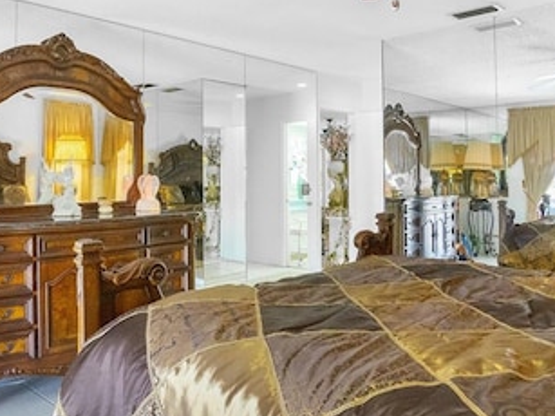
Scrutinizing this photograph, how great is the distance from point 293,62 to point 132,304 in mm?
3944

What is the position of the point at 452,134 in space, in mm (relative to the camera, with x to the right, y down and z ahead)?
(1399, -603, 4311)

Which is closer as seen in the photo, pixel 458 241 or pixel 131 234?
pixel 131 234

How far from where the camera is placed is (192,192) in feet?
16.7

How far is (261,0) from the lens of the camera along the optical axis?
11.1ft

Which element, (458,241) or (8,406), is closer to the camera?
(8,406)

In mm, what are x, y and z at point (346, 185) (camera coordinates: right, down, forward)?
(825, -295, 6542)

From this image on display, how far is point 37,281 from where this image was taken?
2805mm

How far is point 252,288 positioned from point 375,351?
27.5 inches

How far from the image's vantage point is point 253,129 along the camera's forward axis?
668cm

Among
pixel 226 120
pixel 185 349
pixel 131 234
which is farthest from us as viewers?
pixel 226 120

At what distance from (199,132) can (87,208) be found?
1.74m

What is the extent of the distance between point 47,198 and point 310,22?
232cm

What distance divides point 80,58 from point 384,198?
2.89 m

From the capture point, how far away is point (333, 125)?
6.47 m

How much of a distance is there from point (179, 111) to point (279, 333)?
3.66 metres

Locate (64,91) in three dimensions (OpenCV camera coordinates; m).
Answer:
(-1.45, -0.79, 3.37)

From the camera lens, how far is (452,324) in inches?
57.4

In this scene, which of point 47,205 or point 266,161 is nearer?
point 47,205

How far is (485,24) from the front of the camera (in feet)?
13.0

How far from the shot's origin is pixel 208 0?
3346 mm

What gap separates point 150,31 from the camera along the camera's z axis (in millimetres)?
3990

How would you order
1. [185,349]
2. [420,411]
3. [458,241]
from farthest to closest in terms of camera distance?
[458,241], [185,349], [420,411]
